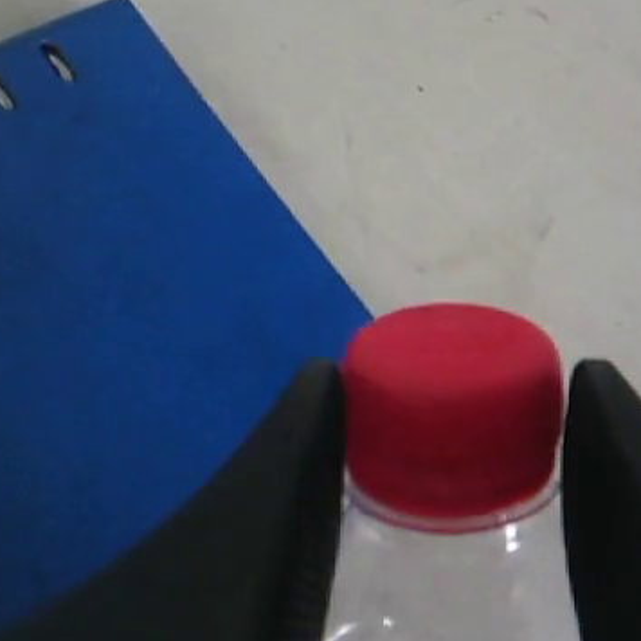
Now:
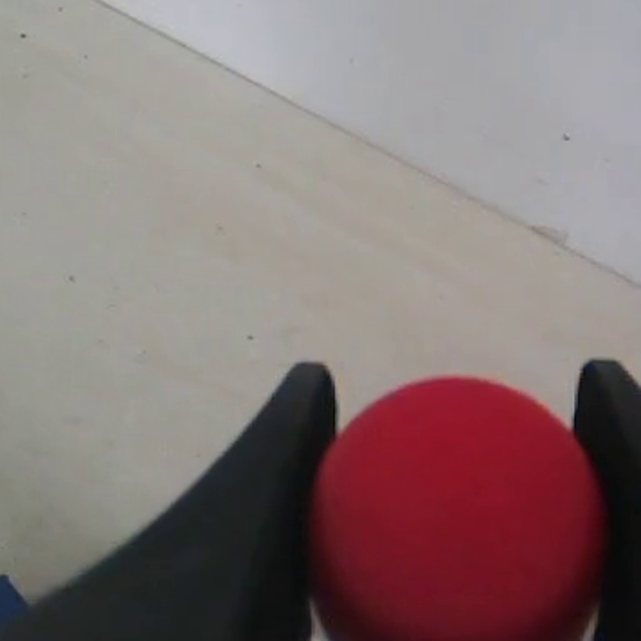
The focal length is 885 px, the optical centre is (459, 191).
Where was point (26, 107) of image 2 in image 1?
out of view
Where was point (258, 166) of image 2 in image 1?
out of view
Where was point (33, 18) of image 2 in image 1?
out of view
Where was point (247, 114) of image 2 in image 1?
out of view
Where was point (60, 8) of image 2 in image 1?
out of view
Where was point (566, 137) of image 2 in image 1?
out of view
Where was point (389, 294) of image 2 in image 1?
out of view
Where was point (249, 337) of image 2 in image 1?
out of view
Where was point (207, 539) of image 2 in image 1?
on the gripper
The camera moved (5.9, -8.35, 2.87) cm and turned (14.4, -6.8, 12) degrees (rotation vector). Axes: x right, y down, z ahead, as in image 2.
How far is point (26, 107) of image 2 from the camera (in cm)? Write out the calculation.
Same point in image 1: out of view, so can't triangulate
Estimated depth ≈ 44.2 cm
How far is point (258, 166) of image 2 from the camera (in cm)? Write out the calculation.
Same point in image 1: out of view, so can't triangulate
Estimated depth ≈ 45.2 cm
